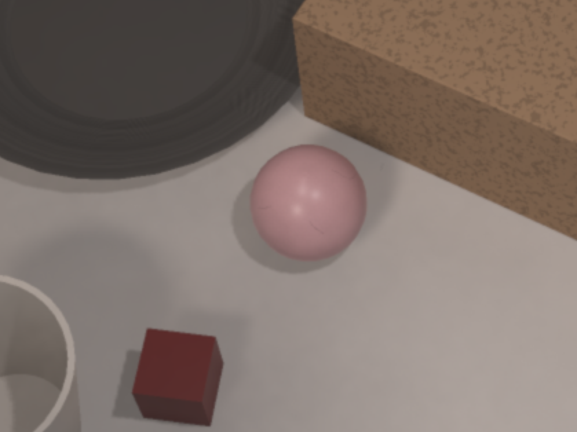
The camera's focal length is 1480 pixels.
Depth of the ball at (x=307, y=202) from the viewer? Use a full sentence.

The distance from the camera to the ball at (x=307, y=202) comes out to 687 mm.

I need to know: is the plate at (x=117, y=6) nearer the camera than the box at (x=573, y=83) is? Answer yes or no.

no

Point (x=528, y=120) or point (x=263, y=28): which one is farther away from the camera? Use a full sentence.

Seen from the camera, of point (x=528, y=120) and point (x=263, y=28) the further one is point (x=263, y=28).

